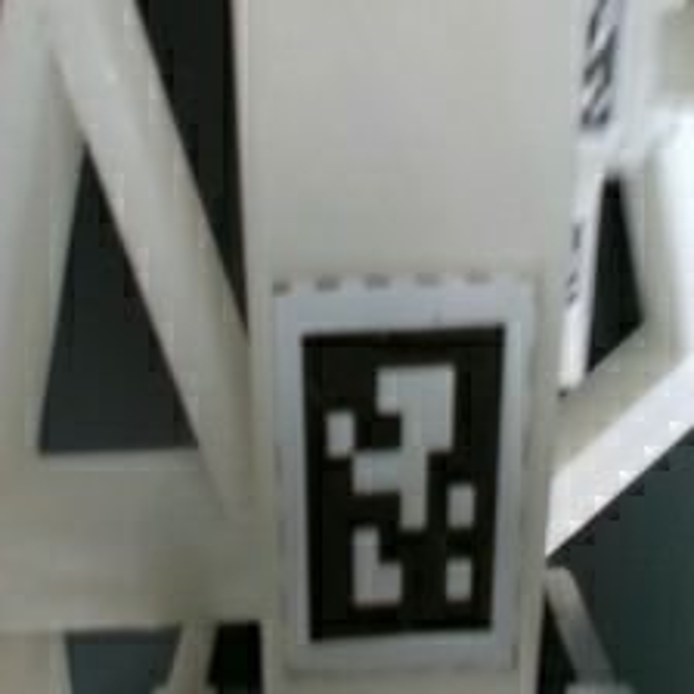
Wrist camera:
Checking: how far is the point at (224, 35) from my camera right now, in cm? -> 21.2 centimeters.
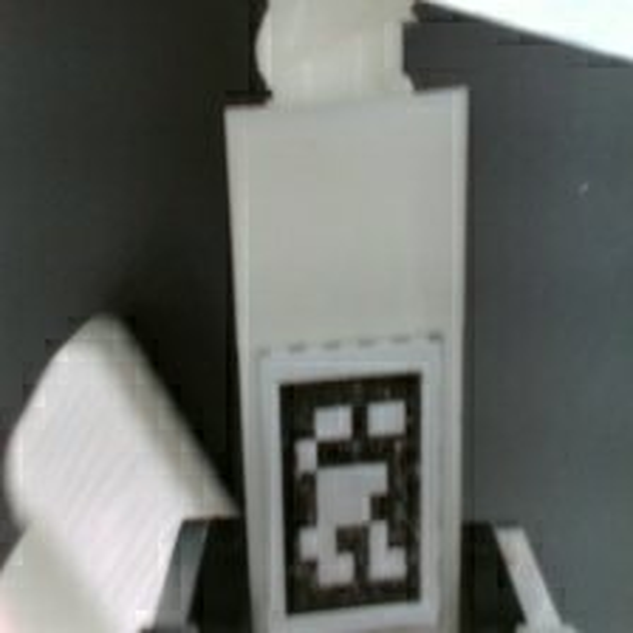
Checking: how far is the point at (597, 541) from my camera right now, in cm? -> 14.7 centimeters.
